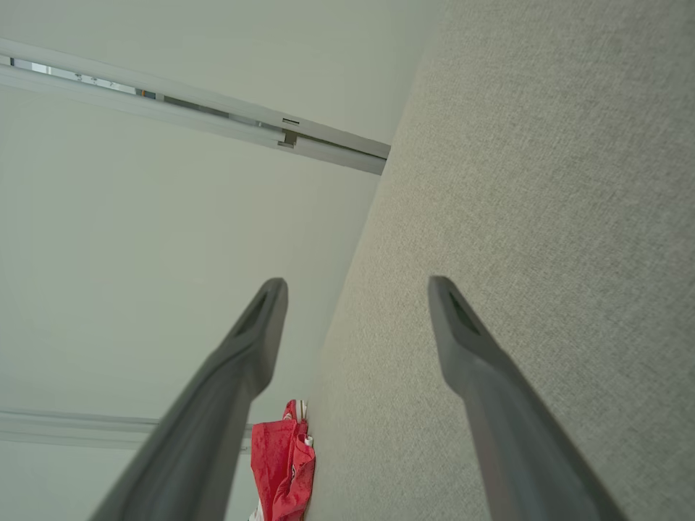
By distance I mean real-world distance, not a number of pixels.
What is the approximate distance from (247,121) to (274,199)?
0.181 metres

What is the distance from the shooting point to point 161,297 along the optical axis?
3.104ft

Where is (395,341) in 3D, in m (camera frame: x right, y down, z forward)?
(0.044, 0.073, 0.322)

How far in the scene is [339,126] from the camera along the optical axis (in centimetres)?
77.4

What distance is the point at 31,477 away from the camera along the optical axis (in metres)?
1.133

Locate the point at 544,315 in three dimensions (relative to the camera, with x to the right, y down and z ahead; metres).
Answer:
(0.101, 0.028, 0.182)

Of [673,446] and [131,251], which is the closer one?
[673,446]

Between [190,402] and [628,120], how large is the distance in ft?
0.655

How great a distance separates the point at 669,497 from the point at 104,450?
5.252ft

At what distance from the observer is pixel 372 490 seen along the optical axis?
0.322 m

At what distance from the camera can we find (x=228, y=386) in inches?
2.90

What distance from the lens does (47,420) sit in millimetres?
1134

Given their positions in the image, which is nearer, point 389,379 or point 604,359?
point 604,359

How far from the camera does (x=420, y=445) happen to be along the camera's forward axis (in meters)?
0.264

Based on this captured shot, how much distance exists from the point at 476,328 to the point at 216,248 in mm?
883

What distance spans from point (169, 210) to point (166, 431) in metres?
0.870

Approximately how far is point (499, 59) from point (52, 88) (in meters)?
0.819

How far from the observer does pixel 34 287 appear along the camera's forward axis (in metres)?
0.885

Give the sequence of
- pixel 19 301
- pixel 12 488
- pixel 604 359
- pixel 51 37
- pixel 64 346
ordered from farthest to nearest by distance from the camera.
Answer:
pixel 12 488, pixel 64 346, pixel 19 301, pixel 51 37, pixel 604 359

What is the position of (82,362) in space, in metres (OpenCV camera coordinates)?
(-0.778, 0.300, 1.027)

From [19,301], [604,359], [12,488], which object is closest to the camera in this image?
[604,359]

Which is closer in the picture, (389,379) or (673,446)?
(673,446)

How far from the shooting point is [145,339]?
1011 millimetres
